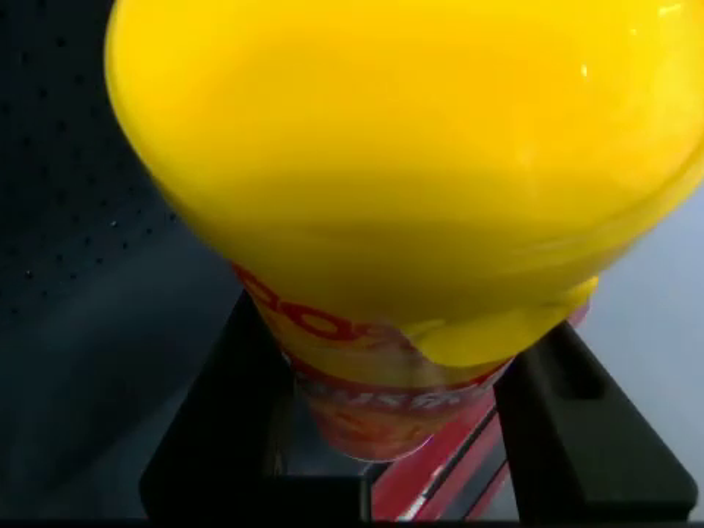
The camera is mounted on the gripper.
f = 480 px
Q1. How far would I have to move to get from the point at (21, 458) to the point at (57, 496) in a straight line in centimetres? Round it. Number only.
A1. 4

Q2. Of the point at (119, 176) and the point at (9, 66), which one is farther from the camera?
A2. point at (119, 176)

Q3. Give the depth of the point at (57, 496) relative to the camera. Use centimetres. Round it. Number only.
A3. 29

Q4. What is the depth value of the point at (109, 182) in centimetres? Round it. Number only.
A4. 39

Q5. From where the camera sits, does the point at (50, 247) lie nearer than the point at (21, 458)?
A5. No

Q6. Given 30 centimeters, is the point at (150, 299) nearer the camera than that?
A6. No

